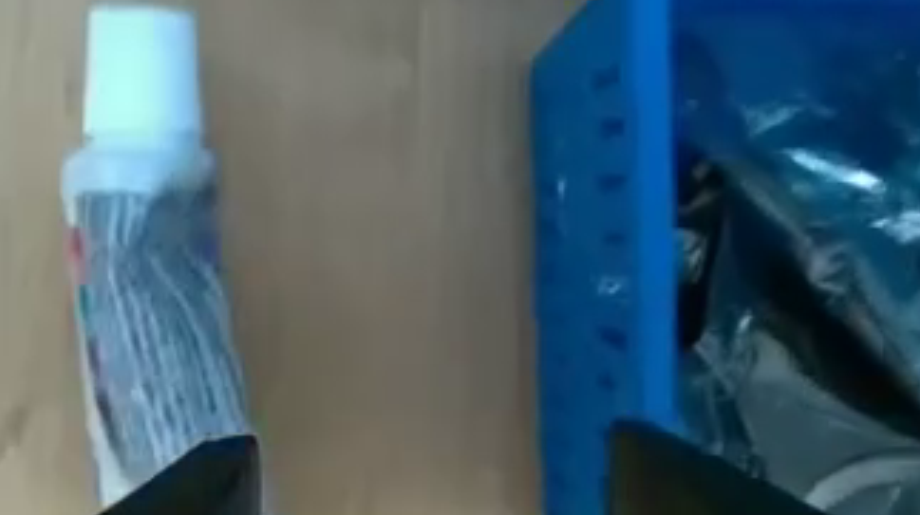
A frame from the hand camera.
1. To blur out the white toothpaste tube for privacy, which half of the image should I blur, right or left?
left
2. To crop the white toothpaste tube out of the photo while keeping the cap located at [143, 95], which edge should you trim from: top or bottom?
bottom
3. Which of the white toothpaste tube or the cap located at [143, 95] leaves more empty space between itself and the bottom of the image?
the cap
